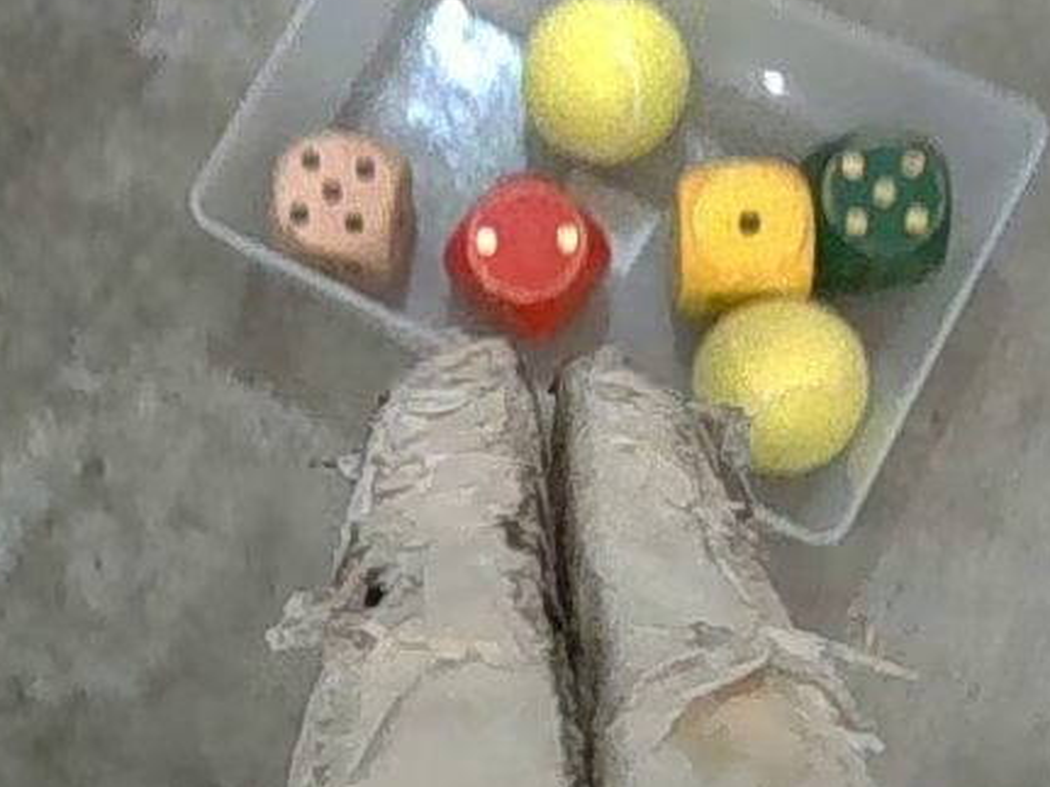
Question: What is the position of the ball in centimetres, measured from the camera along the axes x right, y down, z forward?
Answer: [7.6, -16.1, 58.8]

